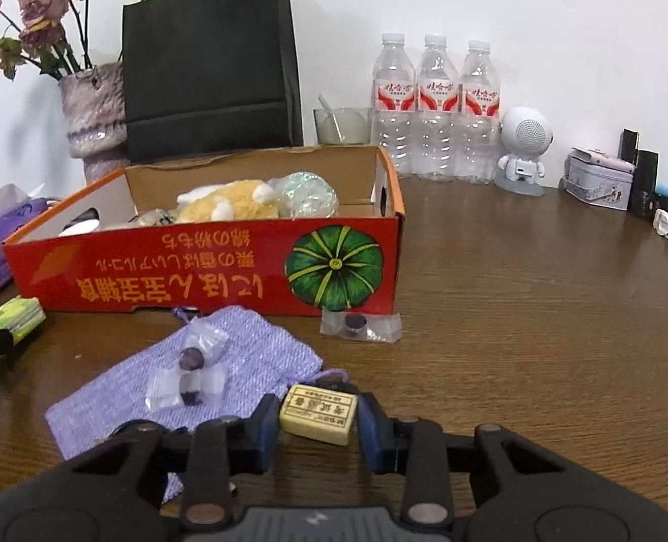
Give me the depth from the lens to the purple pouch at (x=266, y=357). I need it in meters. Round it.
0.20m
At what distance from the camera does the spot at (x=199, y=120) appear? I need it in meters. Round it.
0.48m
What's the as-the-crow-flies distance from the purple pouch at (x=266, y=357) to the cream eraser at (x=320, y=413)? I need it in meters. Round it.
0.08m
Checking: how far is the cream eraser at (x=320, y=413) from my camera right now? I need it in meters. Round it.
0.13m
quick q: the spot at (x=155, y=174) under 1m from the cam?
yes
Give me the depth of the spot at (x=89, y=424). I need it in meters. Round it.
0.16m
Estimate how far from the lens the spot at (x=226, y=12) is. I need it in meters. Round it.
0.41m
